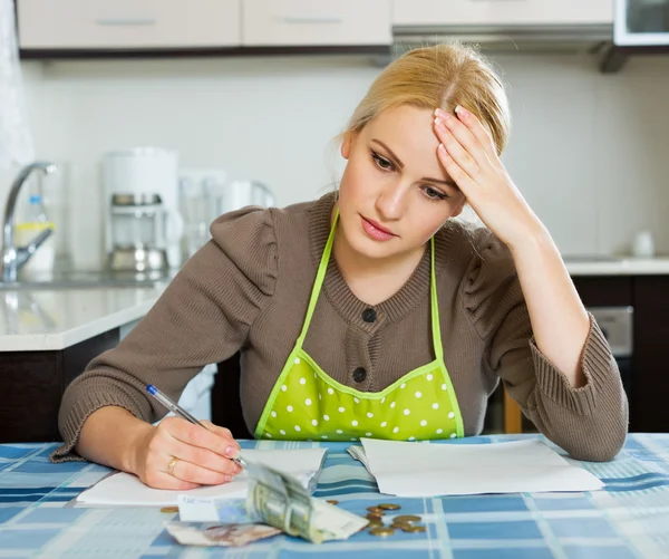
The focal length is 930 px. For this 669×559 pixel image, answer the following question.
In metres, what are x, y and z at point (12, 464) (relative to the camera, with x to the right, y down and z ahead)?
(-0.35, 0.20, 1.01)

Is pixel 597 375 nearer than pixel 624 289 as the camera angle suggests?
Yes

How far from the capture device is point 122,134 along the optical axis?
9.87ft

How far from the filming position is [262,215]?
1323 mm

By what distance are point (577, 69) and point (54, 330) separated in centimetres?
210

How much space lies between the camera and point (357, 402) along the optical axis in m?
1.21

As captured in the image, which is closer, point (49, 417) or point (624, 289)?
point (49, 417)

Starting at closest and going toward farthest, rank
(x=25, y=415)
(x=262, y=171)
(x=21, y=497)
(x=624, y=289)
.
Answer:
(x=21, y=497) < (x=25, y=415) < (x=624, y=289) < (x=262, y=171)

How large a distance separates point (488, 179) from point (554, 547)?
549 millimetres

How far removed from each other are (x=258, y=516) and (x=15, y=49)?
2239 mm

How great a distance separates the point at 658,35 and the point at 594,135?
0.42m

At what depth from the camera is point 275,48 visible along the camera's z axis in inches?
106

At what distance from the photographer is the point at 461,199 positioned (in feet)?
3.97

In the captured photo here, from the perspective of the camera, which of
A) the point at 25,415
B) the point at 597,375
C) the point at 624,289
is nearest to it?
the point at 597,375

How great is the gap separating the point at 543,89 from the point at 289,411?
2.03 meters

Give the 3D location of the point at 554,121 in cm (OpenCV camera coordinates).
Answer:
(71, -51, 298)

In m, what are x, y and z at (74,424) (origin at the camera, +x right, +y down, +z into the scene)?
(-0.30, 0.17, 1.09)

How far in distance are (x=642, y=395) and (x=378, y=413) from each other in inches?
60.2

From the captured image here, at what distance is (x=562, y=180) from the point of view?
300 cm

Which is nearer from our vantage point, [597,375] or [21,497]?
[21,497]

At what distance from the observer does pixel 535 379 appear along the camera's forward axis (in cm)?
117

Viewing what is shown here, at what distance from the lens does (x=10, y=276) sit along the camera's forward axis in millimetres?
2443

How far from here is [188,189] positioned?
2.87 m
